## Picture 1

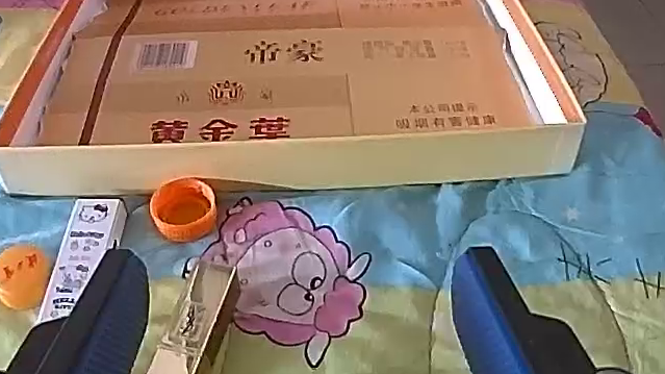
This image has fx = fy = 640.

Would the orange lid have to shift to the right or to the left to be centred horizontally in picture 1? right
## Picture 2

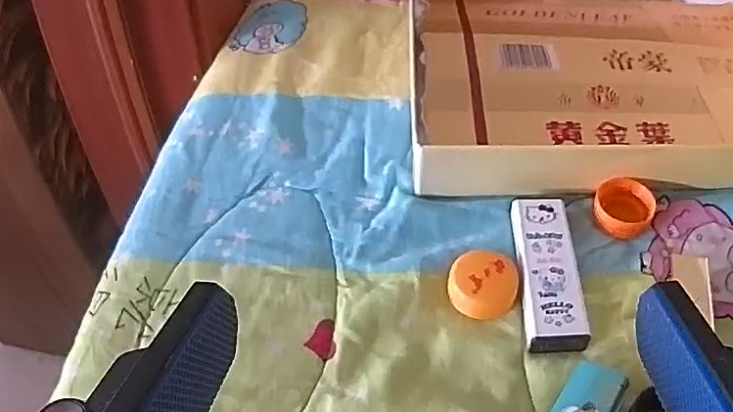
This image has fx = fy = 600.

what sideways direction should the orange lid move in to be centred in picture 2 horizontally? left
